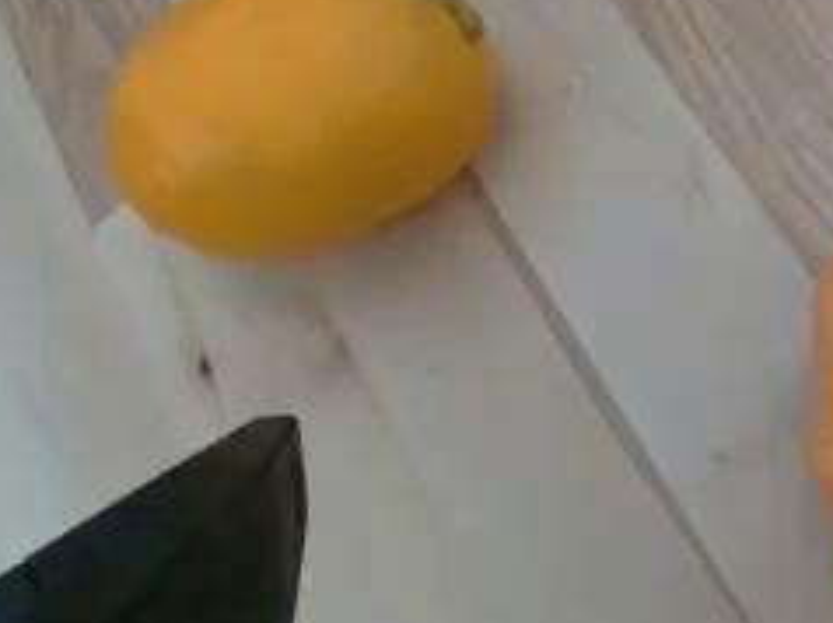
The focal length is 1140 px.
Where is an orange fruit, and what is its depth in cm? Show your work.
Pixel: (309, 82)
Edges: (124, 187), (475, 12)
Size in the image = √((475 - 124)² + (187 - 12)²) = 392 px
Physical size ≈ 7.5 cm
Depth = focal length × physical size / size in the image = 1140 × 7.5 / 392 = 21.8 cm
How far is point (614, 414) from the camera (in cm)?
22.0
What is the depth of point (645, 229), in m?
0.23
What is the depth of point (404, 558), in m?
0.23
